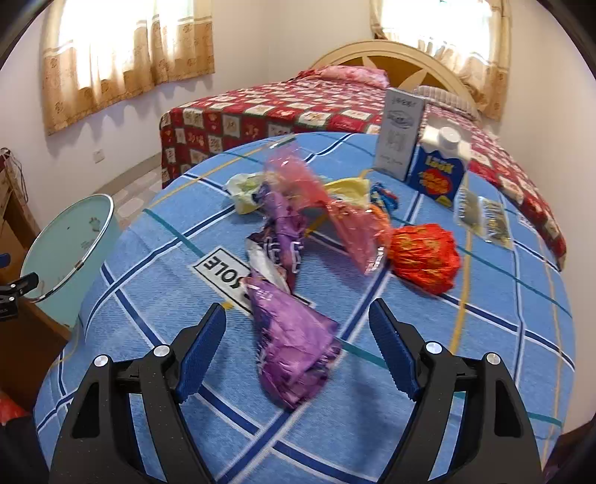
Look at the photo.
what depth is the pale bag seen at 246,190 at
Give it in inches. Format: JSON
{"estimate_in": 8.4}
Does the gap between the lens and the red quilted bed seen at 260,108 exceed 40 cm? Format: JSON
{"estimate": true}
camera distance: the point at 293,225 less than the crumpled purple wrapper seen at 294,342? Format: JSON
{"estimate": false}
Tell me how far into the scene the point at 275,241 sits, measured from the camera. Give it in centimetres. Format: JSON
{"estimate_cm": 16.0}
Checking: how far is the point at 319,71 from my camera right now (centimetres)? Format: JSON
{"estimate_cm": 172.0}
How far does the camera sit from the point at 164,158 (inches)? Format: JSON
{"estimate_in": 38.7}
